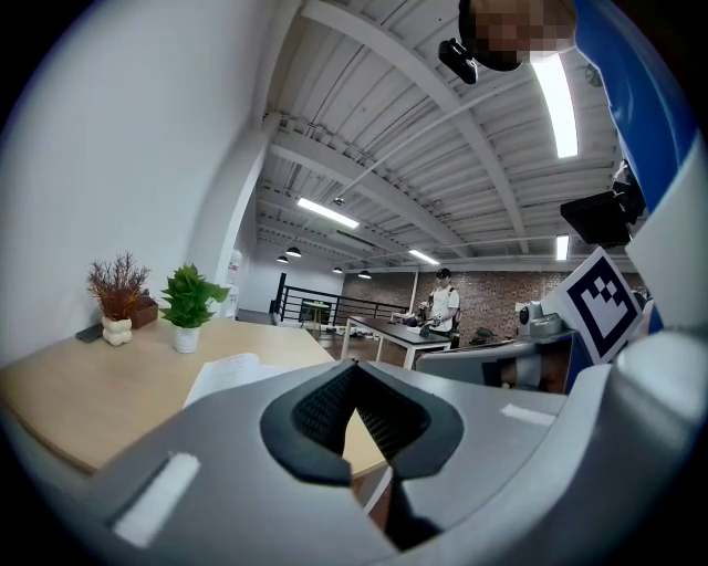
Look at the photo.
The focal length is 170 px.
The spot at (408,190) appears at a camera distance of 263 cm.
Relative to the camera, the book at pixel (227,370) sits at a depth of 40 cm.
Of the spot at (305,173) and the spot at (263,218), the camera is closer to the spot at (305,173).
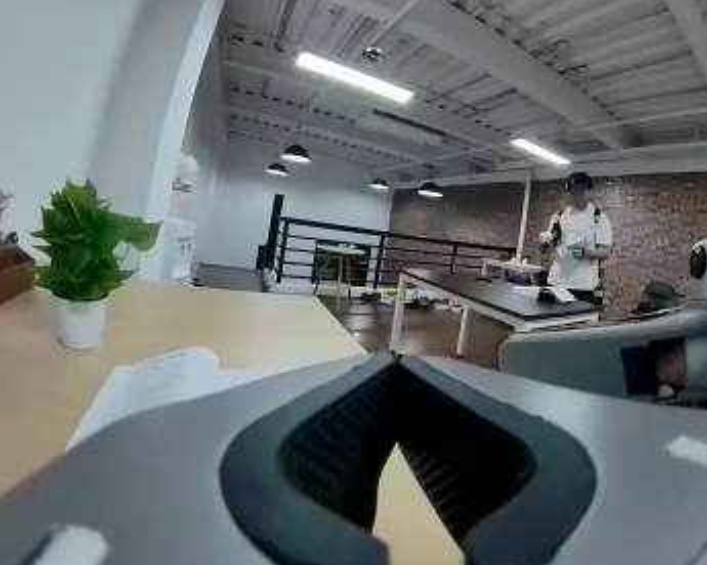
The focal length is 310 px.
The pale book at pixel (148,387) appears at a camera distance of 46 cm.
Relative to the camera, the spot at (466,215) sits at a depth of 567 cm.
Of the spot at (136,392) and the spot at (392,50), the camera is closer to the spot at (136,392).
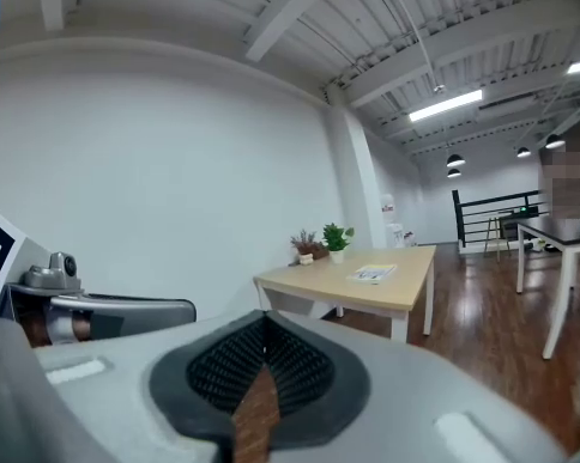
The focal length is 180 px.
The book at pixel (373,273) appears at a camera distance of 90 cm.
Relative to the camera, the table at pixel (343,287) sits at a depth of 83 cm.
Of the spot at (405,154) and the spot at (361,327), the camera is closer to the spot at (361,327).
